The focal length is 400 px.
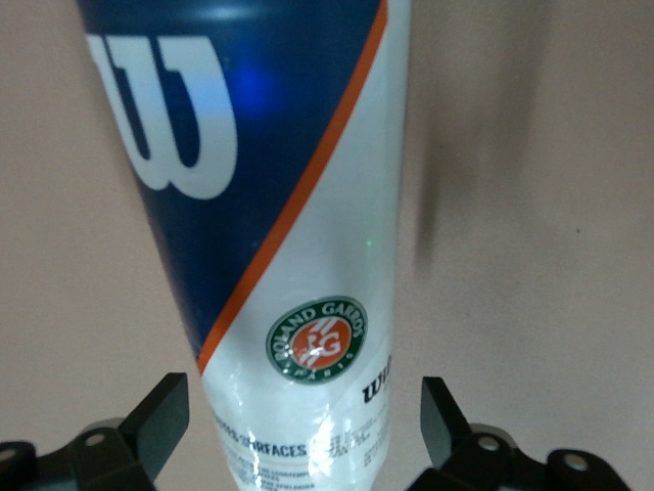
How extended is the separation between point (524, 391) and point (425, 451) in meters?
0.076

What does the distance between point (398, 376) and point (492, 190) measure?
0.366ft

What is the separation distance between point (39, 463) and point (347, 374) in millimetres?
83

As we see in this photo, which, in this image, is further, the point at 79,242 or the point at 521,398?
the point at 521,398

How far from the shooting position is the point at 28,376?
0.690 ft

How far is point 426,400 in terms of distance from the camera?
0.142 meters

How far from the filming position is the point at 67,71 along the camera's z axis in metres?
0.131

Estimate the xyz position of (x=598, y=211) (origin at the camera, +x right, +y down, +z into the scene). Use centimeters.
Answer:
(11.0, -1.6, 16.1)

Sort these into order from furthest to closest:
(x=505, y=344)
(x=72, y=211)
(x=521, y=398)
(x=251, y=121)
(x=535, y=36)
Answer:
(x=521, y=398) → (x=505, y=344) → (x=72, y=211) → (x=535, y=36) → (x=251, y=121)

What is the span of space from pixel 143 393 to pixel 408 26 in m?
0.221

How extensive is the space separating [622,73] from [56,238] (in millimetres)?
223

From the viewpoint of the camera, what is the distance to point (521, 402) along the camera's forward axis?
22.6cm

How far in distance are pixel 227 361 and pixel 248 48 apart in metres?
0.077

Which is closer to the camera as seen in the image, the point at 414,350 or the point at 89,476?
the point at 89,476

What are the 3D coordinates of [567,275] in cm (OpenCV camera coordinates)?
(10.7, 1.2, 17.8)

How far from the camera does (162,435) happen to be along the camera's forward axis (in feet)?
0.423

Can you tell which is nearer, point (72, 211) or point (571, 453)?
point (571, 453)

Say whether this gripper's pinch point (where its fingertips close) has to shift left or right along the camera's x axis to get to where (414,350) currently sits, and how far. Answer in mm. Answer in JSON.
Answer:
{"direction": "right", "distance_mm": 53}

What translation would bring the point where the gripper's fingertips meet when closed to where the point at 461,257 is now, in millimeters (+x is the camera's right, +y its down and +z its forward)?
(68, -59, 8)

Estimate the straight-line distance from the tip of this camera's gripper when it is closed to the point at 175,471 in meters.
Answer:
0.158

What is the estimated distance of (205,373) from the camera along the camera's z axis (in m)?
0.117

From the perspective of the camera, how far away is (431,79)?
134 mm

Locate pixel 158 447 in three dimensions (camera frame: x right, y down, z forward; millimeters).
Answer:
(-55, 63, 125)

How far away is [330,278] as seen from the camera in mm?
93

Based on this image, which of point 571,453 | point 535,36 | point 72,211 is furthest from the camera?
point 72,211

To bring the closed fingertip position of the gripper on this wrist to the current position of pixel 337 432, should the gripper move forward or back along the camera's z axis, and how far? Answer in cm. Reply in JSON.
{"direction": "back", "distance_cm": 4.0}

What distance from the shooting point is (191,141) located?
74 mm
